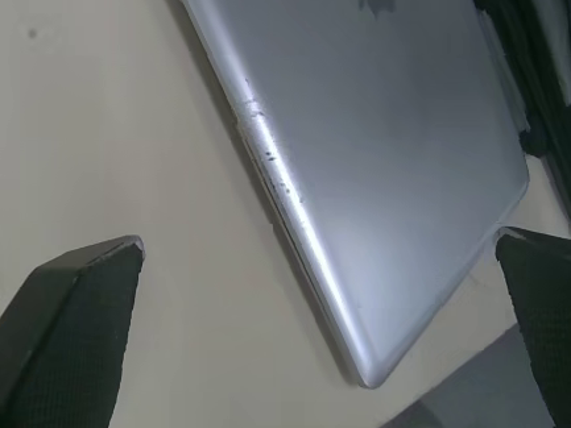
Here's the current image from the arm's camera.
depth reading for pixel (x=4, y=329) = 2.5 inches
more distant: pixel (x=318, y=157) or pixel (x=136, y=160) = pixel (x=318, y=157)
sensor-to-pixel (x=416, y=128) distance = 11.5 inches
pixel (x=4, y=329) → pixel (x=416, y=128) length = 10.3 inches
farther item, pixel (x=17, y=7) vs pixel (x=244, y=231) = pixel (x=244, y=231)
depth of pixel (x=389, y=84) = 11.0 inches
